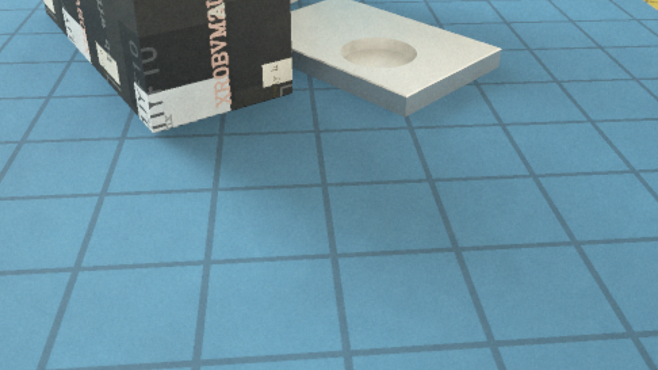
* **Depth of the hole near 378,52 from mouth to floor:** 6mm
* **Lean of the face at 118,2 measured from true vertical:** 0°
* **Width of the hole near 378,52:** 32mm
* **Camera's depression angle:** 34°
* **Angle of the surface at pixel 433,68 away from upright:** 90°
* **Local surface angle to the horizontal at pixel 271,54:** 90°
